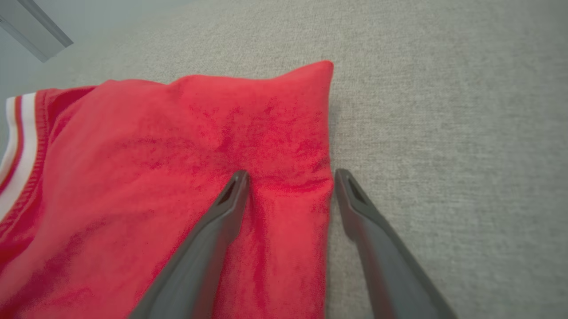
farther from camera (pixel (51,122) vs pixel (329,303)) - pixel (51,122)
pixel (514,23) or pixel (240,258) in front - pixel (240,258)
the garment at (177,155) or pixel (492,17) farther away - pixel (492,17)
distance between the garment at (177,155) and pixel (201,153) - 11 mm
